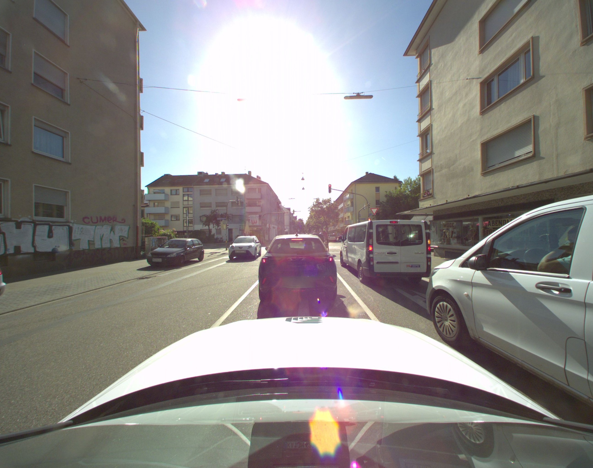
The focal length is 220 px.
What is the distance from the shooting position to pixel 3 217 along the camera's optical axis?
8205mm

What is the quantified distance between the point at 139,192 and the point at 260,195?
1250 inches

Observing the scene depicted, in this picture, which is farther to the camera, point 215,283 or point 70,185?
point 70,185

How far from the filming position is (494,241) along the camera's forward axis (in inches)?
101

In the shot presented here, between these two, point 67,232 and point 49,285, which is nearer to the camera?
point 49,285

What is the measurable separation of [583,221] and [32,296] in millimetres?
10526

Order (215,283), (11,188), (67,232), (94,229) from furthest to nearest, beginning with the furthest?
1. (94,229)
2. (67,232)
3. (11,188)
4. (215,283)

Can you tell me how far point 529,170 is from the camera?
316 inches

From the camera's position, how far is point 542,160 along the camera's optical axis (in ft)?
24.9

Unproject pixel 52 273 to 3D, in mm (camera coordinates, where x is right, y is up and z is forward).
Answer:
(-10399, -1679, 9301)

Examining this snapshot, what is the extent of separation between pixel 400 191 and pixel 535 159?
33965 millimetres

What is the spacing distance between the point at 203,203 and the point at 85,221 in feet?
126

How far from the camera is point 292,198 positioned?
47.2 meters

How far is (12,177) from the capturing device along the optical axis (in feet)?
27.4

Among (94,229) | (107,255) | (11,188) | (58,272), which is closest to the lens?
(11,188)

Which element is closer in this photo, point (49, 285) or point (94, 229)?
point (49, 285)

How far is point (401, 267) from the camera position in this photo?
632 centimetres

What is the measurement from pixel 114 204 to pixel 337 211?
162ft

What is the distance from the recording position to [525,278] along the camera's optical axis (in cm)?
204

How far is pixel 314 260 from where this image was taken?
4745mm

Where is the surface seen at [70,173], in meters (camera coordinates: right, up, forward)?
(-10.88, 2.77, 10.49)

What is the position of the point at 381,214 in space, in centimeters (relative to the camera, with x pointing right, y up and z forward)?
(1497, 337, 4098)

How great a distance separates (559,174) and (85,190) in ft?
64.1
